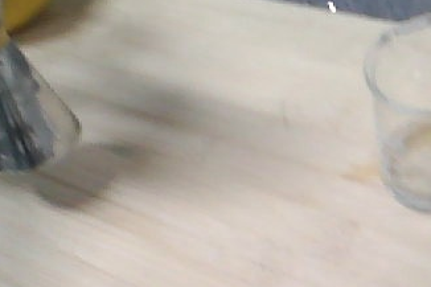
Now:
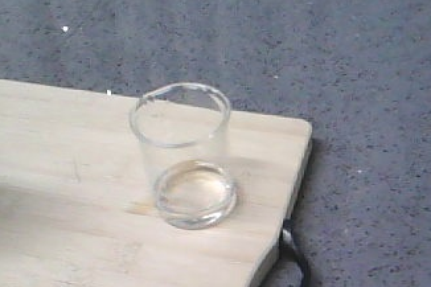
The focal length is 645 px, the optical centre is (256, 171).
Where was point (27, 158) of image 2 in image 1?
[227, 88]
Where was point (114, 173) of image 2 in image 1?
[330, 120]
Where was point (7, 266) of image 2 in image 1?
[192, 229]
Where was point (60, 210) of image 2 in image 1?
[259, 163]
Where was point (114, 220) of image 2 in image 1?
[325, 185]
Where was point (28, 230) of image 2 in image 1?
[220, 185]
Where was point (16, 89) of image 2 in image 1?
out of view
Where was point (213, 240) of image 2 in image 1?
out of view
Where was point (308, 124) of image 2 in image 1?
out of view
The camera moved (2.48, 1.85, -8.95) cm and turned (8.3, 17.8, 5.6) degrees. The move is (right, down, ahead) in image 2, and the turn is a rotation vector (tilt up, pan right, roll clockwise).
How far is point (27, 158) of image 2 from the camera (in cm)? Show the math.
Match in image 1: (227, 88)
Lens distortion: small
With the camera's turn undone = (227, 88) rotated by (-8.3, -17.8, -5.6) degrees = (14, 194)
Disparity in y = 194 - 158 = 36 px
Pixels from centre = 194 - 171 = 23 px
Depth = (focal length * move down - pixels from centre * move ahead) / disparity = (645 * 1.85 - 23 * (-8.95)) / 36 = (1193.25 - (-205.85)) / 36 = 1399.1 / 36 = 38.9 cm
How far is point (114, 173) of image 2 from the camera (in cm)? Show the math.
Match in image 1: (330, 120)
Lens distortion: small
With the camera's turn undone = (330, 120) rotated by (-8.3, -17.8, -5.6) degrees = (127, 217)
Disparity in y = 217 - 173 = 44 px
Pixels from centre = 217 - 171 = 46 px
Depth = (focal length * move down - pixels from centre * move ahead) / disparity = (645 * 1.85 - 46 * (-8.95)) / 44 = (1193.25 - (-411.7)) / 44 = 1604.95 / 44 = 36.5 cm
